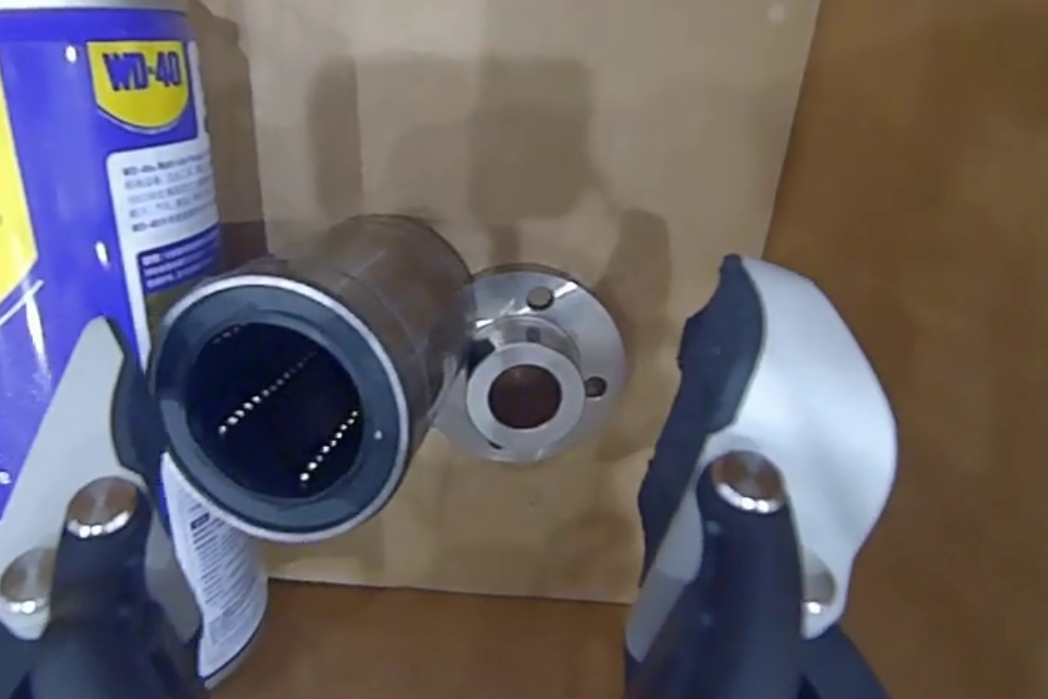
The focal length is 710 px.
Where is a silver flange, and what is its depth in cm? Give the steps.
Pixel: (542, 371)
Edge pixels: (515, 462), (560, 273)
Size in pixels = sqrt((560 - 515)^2 + (462 - 273)^2) = 194 px
Actual size: about 5.1 cm
Depth = focal length * actual size / size in pixels = 710 * 5.1 / 194 = 18.7 cm
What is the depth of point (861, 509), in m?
0.075
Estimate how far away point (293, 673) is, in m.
0.184
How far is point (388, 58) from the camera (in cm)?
16.8
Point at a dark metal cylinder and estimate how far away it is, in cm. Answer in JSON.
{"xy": [297, 382], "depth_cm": 13.5}
